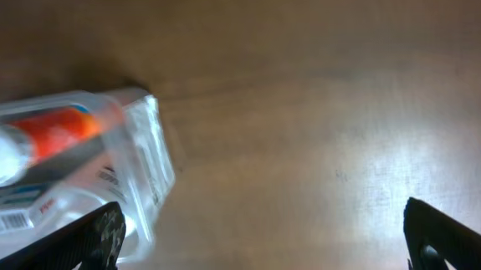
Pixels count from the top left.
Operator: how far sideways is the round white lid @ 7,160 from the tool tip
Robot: 12.9 cm left
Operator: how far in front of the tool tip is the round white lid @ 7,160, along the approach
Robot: 4.6 cm
